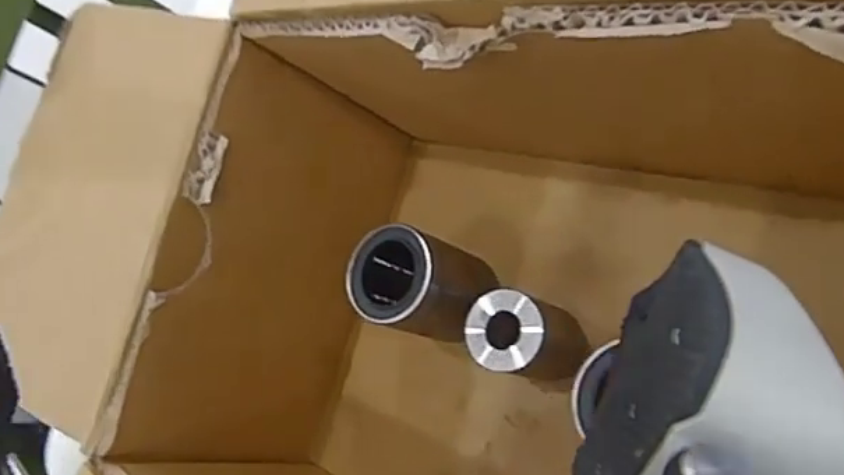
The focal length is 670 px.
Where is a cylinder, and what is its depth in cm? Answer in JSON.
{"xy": [428, 285], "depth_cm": 31.2}
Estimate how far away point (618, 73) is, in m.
0.222
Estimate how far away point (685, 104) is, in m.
0.227
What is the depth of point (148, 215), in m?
0.332
